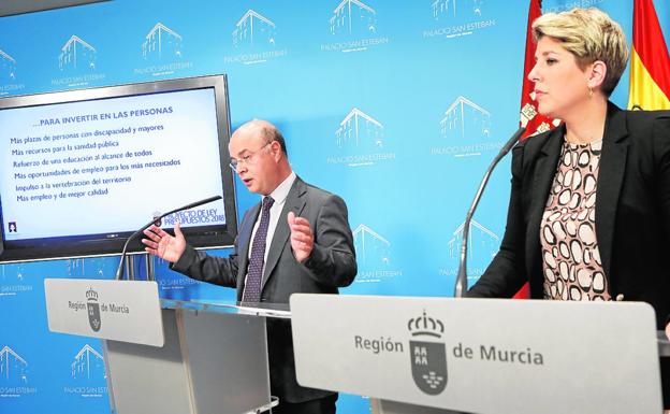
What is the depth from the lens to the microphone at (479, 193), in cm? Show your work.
Opposite edges: (516, 129), (455, 297)
True span parallel to the image plane ≈ 34.8 cm
Apparent span = √((516 − 455)² + (297 − 129)²) = 179 px
Focal length ≈ 660 px
Distance = focal length × true span ÷ apparent span = 660 × 34.8 ÷ 179 = 128.3 cm
